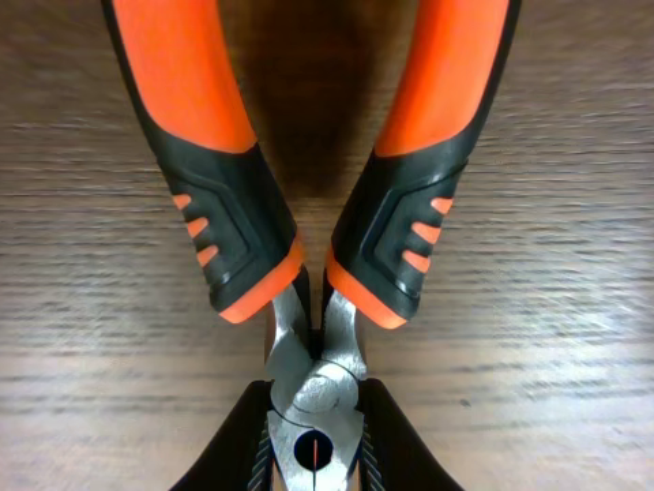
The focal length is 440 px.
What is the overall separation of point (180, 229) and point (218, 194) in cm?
3.7

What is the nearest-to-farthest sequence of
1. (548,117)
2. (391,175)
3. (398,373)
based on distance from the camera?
1. (391,175)
2. (548,117)
3. (398,373)

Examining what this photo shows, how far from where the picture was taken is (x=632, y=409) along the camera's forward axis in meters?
0.117

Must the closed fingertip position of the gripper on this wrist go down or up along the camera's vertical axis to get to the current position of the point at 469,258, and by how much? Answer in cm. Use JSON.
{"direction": "up", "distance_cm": 3.1}

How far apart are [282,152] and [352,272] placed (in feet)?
0.099

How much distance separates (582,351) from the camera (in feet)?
0.354

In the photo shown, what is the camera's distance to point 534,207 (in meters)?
0.092

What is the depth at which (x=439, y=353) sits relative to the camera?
10.8 cm

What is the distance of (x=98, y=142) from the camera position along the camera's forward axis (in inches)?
3.32

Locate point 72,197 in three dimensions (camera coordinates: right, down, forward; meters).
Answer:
(-0.052, -0.010, 0.089)

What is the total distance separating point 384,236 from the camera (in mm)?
66

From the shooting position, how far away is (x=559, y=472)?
0.417 feet

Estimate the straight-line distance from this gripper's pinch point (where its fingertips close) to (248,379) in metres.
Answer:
0.023

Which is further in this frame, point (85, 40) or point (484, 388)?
point (484, 388)

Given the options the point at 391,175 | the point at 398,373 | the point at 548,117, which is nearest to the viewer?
the point at 391,175

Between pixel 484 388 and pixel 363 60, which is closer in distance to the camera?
pixel 363 60

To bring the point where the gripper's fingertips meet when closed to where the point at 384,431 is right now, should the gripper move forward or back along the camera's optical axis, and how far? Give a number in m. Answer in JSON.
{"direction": "back", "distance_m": 0.026}

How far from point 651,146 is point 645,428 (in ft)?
0.262

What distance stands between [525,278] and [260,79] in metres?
0.070

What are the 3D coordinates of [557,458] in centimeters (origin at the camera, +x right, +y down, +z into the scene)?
(6.5, 6.0, 12.5)

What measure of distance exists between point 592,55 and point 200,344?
0.328 ft

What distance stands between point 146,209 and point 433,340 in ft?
0.234

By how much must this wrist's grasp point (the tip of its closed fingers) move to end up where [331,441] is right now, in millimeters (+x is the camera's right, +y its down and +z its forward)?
(3, 2, -14)

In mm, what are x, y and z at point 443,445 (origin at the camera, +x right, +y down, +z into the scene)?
(32, 55, 122)

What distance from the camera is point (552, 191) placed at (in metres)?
0.090

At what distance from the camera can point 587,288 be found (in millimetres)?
100

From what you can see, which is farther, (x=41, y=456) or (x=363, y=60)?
(x=41, y=456)
